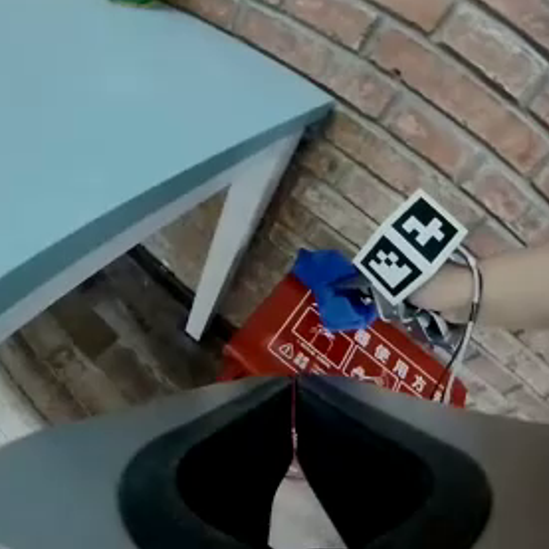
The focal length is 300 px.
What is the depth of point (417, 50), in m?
0.29
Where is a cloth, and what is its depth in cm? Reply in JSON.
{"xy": [333, 288], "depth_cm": 40.2}
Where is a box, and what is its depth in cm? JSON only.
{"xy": [337, 355], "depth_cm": 39.0}
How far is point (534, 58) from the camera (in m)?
0.24
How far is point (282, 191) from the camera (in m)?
0.49
